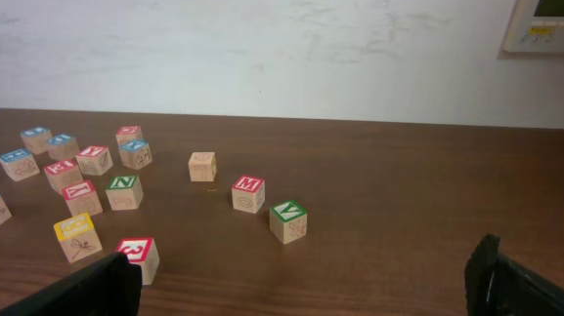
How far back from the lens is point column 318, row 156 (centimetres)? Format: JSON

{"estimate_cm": 49.8}

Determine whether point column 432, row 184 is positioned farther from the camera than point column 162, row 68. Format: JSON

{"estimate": false}

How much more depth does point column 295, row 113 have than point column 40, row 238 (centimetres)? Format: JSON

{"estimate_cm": 28.6}

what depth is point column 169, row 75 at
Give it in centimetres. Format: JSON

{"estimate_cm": 60.9}

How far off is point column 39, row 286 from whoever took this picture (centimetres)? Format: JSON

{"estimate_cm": 29.0}

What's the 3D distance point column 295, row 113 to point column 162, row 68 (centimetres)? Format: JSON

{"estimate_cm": 26.8}

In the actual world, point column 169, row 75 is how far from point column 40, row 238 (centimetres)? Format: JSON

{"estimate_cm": 36.5}

